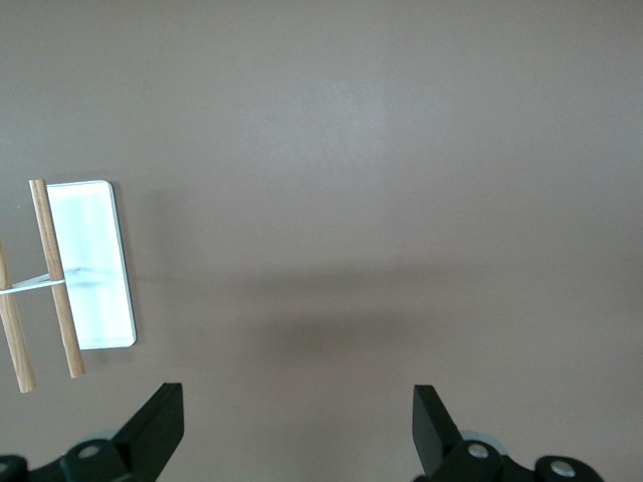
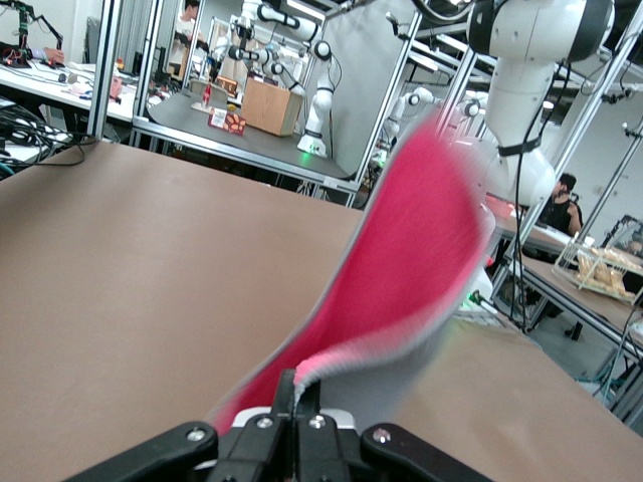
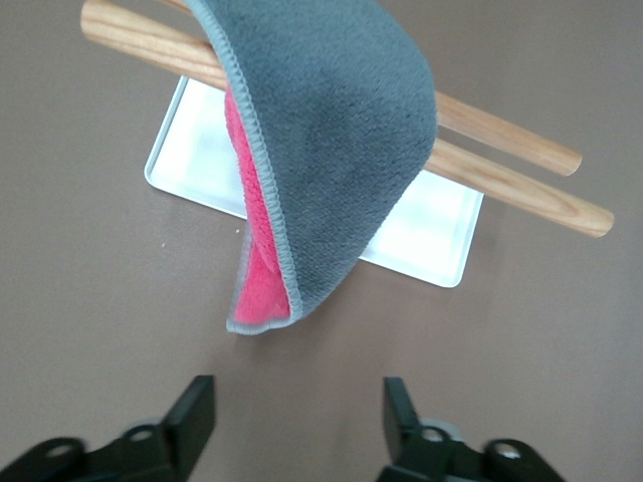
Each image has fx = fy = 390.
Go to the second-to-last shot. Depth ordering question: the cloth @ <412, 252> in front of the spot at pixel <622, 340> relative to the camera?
yep
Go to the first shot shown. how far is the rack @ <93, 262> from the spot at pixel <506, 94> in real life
~0.61 metres
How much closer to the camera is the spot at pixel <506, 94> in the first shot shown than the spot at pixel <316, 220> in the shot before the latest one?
0.79 metres
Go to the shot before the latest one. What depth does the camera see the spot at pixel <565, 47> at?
~0.66 metres
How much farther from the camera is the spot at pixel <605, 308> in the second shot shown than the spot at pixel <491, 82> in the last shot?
1.28 metres
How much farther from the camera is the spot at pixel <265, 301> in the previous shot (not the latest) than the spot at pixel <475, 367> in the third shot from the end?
0.14 metres
